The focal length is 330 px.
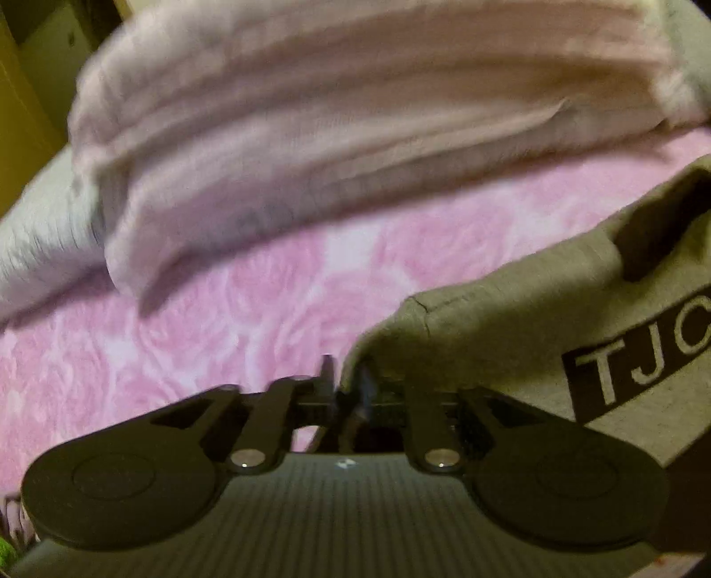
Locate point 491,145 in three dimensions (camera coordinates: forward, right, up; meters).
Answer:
(0.265, 0.135, 0.125)

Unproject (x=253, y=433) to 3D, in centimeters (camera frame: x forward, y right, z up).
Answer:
(6.9, -2.1, -3.5)

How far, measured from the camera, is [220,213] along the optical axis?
266 millimetres

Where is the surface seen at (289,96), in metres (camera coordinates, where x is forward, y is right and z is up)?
(0.225, -0.044, 0.144)

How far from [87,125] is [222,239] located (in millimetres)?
173

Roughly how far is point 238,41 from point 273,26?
28 mm

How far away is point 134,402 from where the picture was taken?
0.240 metres

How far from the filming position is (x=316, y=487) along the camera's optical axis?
0.172 ft

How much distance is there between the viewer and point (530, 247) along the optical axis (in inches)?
9.85

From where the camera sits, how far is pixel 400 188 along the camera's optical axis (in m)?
0.287

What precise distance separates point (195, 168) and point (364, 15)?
6.98 inches

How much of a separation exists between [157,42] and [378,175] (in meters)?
0.222

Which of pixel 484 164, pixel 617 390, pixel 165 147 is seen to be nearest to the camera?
pixel 617 390

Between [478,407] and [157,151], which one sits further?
[157,151]

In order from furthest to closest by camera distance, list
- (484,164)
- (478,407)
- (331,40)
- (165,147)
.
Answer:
(484,164), (165,147), (331,40), (478,407)

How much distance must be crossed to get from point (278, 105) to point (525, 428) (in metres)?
0.256

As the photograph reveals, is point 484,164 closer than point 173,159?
No

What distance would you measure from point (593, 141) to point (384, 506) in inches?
16.22

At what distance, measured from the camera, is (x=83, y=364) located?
0.919 ft

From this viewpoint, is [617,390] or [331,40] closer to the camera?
[617,390]

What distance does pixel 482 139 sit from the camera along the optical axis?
258 mm

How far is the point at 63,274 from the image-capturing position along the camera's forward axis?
11.86 inches

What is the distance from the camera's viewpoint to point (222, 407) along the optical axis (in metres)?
0.079
